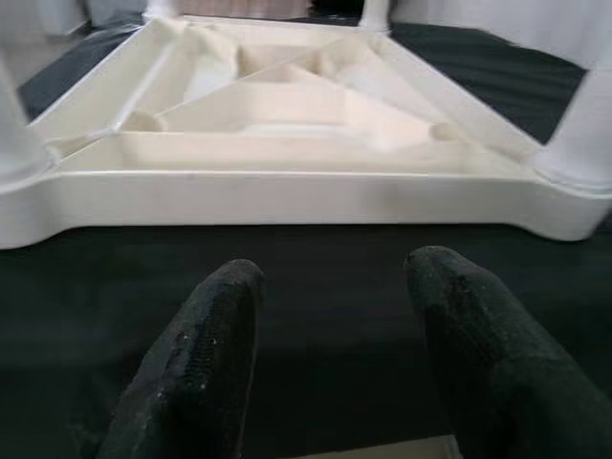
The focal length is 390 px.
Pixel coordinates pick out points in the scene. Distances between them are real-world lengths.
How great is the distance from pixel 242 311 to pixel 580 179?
207 mm

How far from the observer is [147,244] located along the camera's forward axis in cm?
19.1

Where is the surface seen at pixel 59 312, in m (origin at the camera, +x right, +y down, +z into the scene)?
(-0.102, 0.033, 0.160)

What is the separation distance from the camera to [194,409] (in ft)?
0.192

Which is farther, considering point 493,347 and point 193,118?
point 193,118

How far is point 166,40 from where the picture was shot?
1.330 feet

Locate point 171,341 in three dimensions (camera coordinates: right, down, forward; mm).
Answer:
(-23, 19, 66)

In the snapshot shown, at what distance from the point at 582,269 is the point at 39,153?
10.82 inches

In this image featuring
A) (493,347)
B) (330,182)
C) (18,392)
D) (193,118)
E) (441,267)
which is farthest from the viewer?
(193,118)

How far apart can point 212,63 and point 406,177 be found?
0.295 metres

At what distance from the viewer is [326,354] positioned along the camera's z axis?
15.2cm

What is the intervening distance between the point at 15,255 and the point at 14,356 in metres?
0.053

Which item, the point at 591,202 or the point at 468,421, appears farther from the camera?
the point at 591,202

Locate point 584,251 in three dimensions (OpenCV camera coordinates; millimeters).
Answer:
(155, 11, 219)

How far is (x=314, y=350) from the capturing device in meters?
0.152

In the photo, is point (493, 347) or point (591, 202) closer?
point (493, 347)

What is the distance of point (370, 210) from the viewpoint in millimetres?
210

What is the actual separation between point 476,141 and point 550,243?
9.2 cm

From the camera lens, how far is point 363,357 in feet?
0.505

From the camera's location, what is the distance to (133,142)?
0.213m

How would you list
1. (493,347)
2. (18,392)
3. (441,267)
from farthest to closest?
(18,392)
(441,267)
(493,347)

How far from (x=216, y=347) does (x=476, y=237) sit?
188mm

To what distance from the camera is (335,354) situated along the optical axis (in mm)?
153
